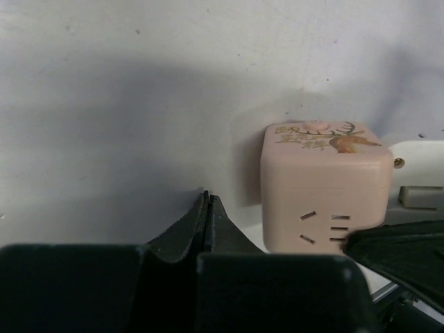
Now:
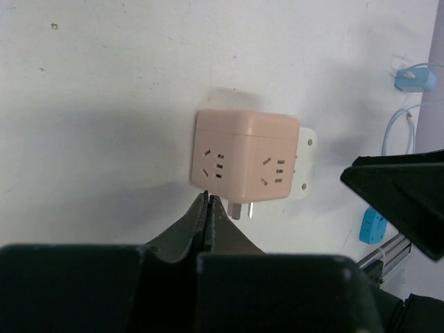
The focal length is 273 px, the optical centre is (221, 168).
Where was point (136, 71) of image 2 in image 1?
[235, 47]
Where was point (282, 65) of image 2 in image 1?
[378, 57]
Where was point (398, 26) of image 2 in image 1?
out of view
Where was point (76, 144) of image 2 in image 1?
[160, 129]
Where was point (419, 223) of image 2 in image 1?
moved
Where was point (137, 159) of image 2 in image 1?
[219, 152]
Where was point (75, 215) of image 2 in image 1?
[147, 211]
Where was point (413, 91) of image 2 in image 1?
out of view
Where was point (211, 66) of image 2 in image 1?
[311, 49]
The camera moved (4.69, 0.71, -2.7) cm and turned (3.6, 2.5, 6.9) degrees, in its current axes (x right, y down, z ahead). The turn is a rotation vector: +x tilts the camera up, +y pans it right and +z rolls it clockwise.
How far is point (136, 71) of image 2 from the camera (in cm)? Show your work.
Same point in image 1: (235, 47)
Lens distortion: small
With the camera's turn undone = (235, 47) rotated by (-3.6, -2.5, -6.9) degrees = (210, 67)
Disparity in x = 210 - 136 = 74 px
Pixels from centre = 210 - 221 = -11 px
Depth = (focal length * move right - pixels from centre * move ahead) / disparity = (273 * 4.69 - (-11) * (-2.7)) / 74 = (1280.37 - 29.7) / 74 = 1250.67 / 74 = 16.9 cm
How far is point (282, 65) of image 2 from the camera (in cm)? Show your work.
Same point in image 1: (378, 57)
Lens distortion: small
With the camera's turn undone = (378, 57) rotated by (-3.6, -2.5, -6.9) degrees = (346, 62)
Disparity in x = 346 - 282 = 64 px
Pixels from centre = 346 - 221 = 125 px
Depth = (focal length * move right - pixels from centre * move ahead) / disparity = (273 * 4.69 - 125 * (-2.7)) / 64 = (1280.37 - (-337.5)) / 64 = 1617.87 / 64 = 25.3 cm
